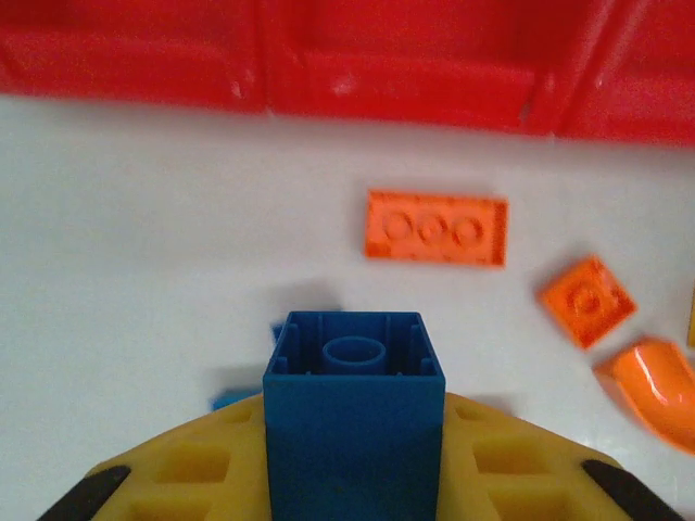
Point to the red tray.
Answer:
(327, 65)

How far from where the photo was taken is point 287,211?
0.208 m

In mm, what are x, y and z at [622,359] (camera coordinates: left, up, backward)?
(-127, -46, -196)

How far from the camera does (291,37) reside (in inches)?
6.16

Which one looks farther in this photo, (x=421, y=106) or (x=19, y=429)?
(x=19, y=429)

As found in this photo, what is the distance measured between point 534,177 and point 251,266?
14.4 centimetres

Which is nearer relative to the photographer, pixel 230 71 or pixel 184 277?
pixel 230 71

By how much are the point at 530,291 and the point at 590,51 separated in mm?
105

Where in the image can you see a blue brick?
(355, 392)

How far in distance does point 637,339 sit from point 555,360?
0.041m

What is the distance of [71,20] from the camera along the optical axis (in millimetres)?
207

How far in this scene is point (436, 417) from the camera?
0.233 feet

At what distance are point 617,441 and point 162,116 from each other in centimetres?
27.2

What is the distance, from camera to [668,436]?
0.186 m

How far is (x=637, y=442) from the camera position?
0.666 ft

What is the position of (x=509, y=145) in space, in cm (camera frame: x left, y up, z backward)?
(-7.9, 5.5, -20.6)

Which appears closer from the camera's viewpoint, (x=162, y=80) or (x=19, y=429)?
(x=162, y=80)

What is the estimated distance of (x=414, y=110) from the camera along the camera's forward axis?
6.88 inches

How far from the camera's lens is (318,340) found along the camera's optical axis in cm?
10.2
